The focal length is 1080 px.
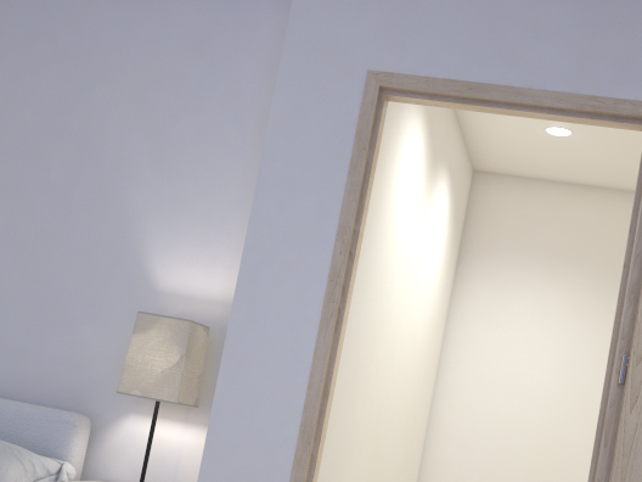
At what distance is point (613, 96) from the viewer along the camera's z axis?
10.7 ft

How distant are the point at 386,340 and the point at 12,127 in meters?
1.64

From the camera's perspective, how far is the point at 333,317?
3321mm

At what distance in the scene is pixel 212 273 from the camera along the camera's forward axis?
12.3ft

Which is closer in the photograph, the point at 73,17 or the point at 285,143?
the point at 285,143

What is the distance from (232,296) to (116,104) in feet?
2.79

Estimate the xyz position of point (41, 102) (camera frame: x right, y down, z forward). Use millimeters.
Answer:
(-1026, -504, 4045)

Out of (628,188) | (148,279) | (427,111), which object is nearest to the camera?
(148,279)

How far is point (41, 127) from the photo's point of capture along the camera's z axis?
4.02 metres

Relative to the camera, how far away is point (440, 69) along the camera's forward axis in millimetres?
3409

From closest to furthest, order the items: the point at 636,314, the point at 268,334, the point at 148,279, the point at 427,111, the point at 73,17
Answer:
the point at 636,314 → the point at 268,334 → the point at 148,279 → the point at 73,17 → the point at 427,111

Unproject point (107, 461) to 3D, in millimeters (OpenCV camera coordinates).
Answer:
(-740, 765, 3707)

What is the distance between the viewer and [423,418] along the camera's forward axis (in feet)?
18.8

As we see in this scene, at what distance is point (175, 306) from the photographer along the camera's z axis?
377 centimetres

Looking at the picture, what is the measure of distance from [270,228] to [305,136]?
1.03ft

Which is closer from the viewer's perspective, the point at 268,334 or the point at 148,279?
the point at 268,334

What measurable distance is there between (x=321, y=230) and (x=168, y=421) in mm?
892

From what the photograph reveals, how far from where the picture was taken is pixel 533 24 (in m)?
3.37

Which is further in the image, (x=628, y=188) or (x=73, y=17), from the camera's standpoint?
(x=628, y=188)

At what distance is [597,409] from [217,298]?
2.84 m

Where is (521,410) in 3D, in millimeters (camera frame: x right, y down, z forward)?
(1102, 934, 5851)

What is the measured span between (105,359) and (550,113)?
1731 mm

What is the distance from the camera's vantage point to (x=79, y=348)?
12.5ft
